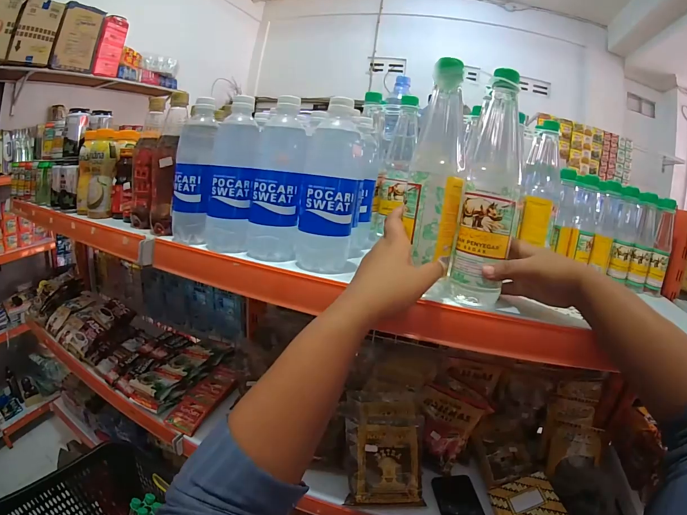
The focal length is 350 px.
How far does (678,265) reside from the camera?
1.504ft

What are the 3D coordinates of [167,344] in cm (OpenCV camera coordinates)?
(-44.7, 21.5, 77.0)

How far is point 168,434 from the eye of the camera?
1.786 feet

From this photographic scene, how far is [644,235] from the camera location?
0.445 meters

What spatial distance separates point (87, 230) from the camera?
520 millimetres

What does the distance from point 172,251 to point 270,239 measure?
0.498 ft

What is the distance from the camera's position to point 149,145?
0.478 meters

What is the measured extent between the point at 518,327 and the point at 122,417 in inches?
41.71

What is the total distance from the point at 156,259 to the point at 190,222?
0.084 metres

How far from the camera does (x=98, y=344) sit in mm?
709

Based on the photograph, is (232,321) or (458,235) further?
(232,321)

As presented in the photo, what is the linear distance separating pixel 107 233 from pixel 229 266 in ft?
0.934

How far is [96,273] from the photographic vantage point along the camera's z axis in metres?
1.125

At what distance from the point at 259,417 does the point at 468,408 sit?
0.501 m

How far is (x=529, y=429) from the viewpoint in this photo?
61.1cm

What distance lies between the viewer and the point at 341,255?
40.7 cm

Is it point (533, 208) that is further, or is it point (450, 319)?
point (533, 208)

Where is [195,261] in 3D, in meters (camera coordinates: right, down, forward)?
(-0.197, 0.005, 0.427)

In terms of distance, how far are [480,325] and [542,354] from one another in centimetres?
8.1

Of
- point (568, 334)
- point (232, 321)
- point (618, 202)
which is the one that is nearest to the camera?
point (568, 334)

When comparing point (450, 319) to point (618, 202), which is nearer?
point (450, 319)

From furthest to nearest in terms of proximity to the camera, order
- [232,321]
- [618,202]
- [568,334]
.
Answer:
[232,321] > [618,202] > [568,334]

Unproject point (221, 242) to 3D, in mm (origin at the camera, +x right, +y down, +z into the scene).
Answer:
(-161, -20, 435)
